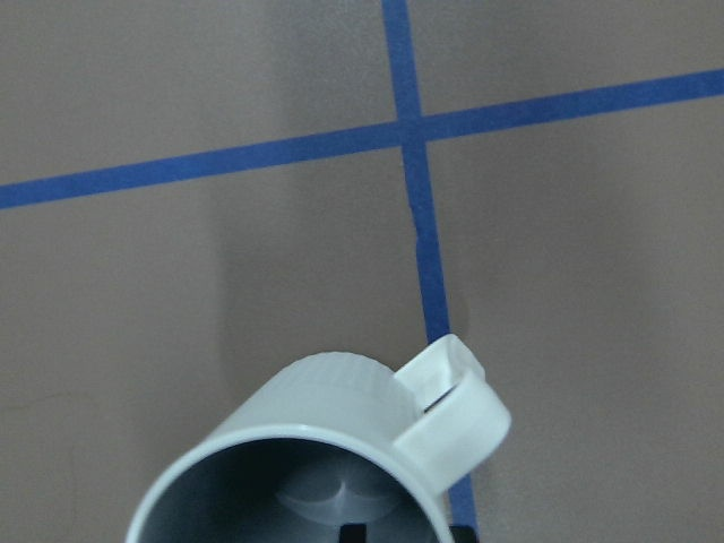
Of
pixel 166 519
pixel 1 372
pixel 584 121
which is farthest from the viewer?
pixel 1 372

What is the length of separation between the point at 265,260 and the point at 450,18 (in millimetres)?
123

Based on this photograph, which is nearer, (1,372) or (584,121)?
(584,121)

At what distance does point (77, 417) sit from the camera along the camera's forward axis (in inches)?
9.12

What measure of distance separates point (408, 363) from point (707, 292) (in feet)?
0.399

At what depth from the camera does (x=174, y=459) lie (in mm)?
229

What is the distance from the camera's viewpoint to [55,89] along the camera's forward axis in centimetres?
22.2

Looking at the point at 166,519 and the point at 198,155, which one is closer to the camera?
the point at 166,519

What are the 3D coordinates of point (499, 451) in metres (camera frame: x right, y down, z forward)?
(0.056, 0.076, 0.217)

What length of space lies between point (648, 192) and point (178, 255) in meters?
0.194

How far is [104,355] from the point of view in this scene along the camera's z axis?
0.229m

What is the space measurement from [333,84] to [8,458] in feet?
0.723

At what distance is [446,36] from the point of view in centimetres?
20.8

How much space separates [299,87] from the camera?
214 mm

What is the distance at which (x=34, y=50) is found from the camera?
22.2 centimetres

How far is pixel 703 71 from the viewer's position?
20.1 cm

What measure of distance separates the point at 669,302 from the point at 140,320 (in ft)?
0.719

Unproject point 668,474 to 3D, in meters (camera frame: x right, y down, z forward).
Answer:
(0.124, 0.084, 0.213)

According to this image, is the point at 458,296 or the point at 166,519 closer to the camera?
the point at 166,519

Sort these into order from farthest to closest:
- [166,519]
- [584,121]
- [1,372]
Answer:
[1,372], [584,121], [166,519]

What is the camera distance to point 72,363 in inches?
9.06

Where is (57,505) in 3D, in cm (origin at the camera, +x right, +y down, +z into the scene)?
(-13.8, 10.6, 23.5)

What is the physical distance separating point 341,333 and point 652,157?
0.142 meters
